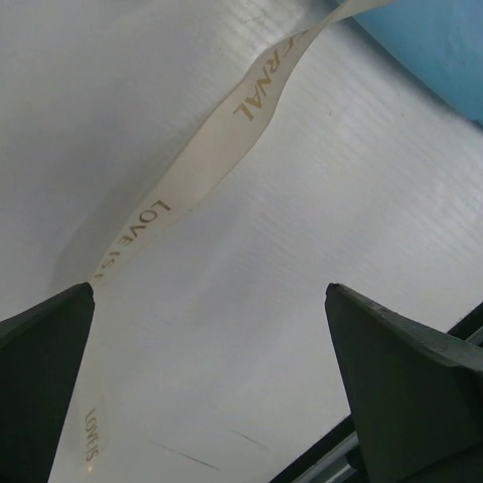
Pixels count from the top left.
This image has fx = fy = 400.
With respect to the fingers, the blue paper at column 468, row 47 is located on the right.
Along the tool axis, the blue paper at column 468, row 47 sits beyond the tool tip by 7.7 centimetres.
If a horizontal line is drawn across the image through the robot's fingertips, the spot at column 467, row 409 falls below it.
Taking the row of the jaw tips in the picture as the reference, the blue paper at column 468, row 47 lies above it.
